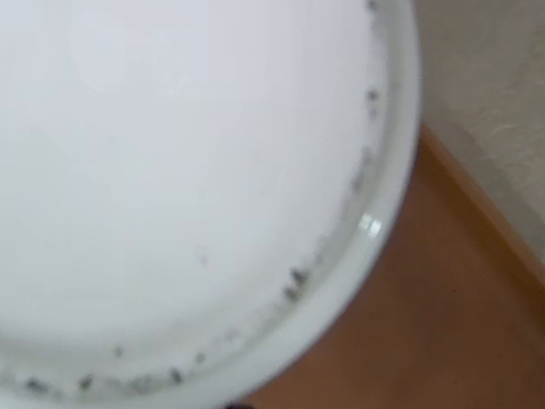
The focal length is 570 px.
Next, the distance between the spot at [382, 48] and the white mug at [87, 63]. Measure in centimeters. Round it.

My estimate is 3 centimeters.

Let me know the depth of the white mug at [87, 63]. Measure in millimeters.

About 64 millimeters.

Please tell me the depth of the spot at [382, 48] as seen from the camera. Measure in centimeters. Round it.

Looks like 7 centimeters.

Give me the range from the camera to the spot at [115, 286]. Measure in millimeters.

Close to 65 millimeters.

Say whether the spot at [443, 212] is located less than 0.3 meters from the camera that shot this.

yep

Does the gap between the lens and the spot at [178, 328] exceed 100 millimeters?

nope

